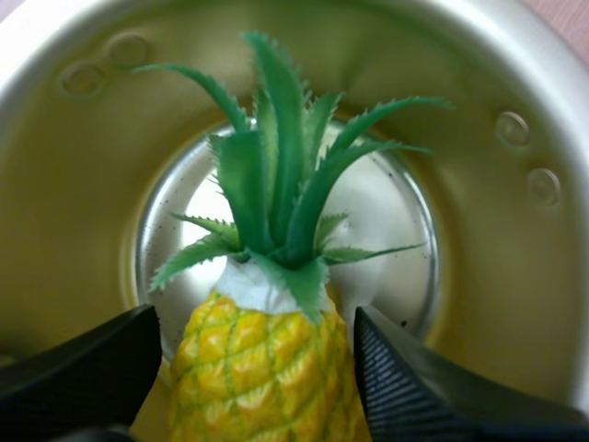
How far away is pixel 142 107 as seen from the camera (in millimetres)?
112

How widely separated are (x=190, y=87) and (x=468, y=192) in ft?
0.305

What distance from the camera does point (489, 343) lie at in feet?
0.338

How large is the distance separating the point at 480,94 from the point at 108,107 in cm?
10.1

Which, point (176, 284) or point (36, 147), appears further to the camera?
point (176, 284)

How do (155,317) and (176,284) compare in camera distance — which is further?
(176,284)

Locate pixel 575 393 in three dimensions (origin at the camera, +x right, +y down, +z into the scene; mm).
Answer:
(58, 35, 74)

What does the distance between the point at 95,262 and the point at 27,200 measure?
1.45 inches

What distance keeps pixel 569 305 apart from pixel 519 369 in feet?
0.076

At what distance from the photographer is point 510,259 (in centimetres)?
9.5

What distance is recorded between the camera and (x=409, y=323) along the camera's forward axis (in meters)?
0.138

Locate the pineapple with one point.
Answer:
(268,378)

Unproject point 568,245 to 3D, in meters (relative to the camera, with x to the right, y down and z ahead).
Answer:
(0.058, 0.004, 0.075)

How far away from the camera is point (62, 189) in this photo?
0.109 meters

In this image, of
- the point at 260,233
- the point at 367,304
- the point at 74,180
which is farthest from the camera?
the point at 367,304

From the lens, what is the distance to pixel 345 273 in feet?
0.460

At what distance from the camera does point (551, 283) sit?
0.082 meters

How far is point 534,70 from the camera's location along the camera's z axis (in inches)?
2.65
